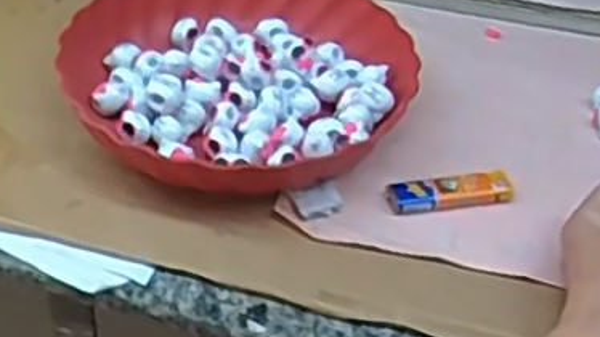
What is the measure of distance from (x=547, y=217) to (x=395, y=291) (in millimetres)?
124

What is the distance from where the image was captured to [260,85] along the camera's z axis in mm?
656

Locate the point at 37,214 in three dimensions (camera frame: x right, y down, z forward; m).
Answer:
(-0.164, 0.029, 0.580)

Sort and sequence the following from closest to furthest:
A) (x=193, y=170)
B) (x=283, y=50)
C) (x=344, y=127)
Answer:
1. (x=193, y=170)
2. (x=344, y=127)
3. (x=283, y=50)

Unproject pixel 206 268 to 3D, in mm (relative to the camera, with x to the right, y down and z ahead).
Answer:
(-56, 59, 557)

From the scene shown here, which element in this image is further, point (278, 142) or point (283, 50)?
point (283, 50)

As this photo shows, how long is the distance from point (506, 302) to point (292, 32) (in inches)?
10.81

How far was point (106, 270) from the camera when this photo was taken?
553 millimetres

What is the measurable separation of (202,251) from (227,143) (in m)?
0.082

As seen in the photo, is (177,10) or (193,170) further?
(177,10)

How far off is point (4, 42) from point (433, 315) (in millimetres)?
401

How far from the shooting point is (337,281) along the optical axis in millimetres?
554

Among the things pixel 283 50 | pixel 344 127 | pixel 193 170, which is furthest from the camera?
pixel 283 50

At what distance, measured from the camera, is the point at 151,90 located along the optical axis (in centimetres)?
62.5

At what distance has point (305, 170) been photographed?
57.4cm

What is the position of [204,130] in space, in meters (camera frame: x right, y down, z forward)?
(-0.066, -0.026, 0.638)

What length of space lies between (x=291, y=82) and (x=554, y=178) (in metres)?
0.192

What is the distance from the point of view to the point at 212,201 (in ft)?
1.945

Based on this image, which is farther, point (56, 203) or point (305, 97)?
point (305, 97)

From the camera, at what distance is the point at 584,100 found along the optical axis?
0.719m

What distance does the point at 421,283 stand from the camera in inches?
21.93

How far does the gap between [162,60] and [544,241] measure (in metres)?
0.292

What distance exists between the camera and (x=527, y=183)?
636 mm
